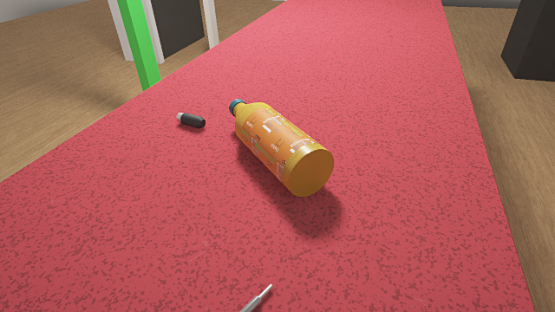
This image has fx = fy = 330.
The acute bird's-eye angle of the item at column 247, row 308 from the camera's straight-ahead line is 43 degrees.
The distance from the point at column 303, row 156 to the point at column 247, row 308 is 16.9 centimeters.
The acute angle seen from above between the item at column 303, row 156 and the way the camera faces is 30 degrees.
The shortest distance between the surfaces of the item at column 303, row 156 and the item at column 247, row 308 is 11.7 centimeters.
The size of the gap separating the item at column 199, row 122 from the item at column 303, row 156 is 4.7 centimeters.
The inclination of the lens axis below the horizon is 35 degrees.
